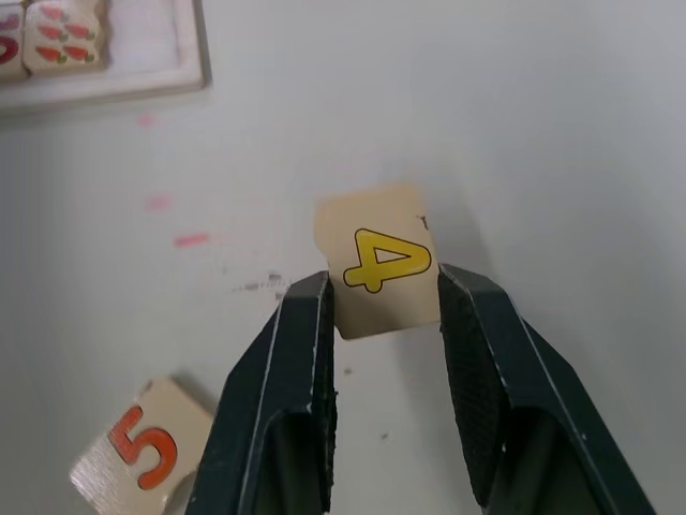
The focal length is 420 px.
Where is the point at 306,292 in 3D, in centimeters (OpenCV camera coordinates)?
(-0.7, 0.8, 8.8)

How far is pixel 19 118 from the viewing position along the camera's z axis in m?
0.15

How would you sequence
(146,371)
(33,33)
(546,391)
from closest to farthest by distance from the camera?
(546,391) → (146,371) → (33,33)

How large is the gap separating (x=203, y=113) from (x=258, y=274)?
0.224 feet

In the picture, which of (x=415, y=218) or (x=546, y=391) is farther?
(x=415, y=218)

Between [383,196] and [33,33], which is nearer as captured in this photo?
[383,196]

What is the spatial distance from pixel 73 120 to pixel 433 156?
135 mm

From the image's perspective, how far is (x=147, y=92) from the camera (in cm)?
15.9

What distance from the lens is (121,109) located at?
15.6 cm

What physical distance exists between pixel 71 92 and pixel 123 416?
12.2 cm

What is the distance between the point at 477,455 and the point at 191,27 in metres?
0.18

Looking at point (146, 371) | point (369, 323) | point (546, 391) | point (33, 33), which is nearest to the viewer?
point (546, 391)

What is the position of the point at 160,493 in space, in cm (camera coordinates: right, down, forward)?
(-4.9, 6.5, 11.2)

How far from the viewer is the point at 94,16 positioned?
0.549 feet

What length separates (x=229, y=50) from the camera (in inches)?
6.59

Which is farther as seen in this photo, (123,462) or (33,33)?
(33,33)

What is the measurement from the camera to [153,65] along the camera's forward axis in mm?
163

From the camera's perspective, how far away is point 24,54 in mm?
158

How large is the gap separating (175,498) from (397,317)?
8.0 cm

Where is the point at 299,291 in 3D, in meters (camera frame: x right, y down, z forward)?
(-0.009, 0.008, 0.090)

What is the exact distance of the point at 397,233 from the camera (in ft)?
0.33

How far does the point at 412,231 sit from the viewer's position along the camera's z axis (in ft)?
0.33

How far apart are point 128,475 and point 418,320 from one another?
9.1 centimetres
